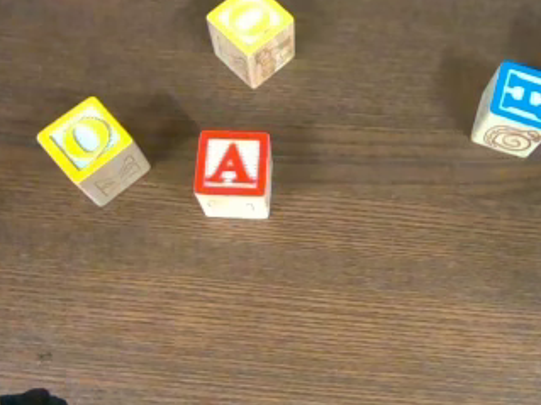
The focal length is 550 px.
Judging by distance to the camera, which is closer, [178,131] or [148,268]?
[148,268]

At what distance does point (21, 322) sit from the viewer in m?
0.26

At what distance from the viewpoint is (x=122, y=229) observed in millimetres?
267

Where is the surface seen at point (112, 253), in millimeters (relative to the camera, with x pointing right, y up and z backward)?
(-71, -24, -263)

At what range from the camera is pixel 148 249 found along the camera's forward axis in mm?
262

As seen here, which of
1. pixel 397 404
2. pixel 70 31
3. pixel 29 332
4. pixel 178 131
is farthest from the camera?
pixel 70 31

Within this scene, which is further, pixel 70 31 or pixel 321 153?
pixel 70 31

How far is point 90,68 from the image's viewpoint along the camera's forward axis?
11.72 inches

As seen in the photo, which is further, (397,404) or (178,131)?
(178,131)

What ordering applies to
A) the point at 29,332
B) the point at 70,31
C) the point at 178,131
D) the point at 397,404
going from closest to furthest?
the point at 397,404 < the point at 29,332 < the point at 178,131 < the point at 70,31

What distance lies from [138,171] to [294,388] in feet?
0.41

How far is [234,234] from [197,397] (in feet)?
0.24

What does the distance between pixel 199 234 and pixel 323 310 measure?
6.8cm

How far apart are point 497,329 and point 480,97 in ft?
0.40

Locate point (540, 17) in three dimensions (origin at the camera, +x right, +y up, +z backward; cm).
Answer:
(15.0, 10.4, -29.4)

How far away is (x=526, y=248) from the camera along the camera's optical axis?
0.25 meters

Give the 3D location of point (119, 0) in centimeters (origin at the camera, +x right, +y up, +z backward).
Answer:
(-8.0, 10.8, -31.1)

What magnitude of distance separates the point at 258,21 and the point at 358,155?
79 millimetres

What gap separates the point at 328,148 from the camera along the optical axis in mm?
275

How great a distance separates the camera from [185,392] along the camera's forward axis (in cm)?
24.0

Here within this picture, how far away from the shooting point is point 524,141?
0.25 metres

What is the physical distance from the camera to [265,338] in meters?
0.24

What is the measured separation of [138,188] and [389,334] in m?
0.14
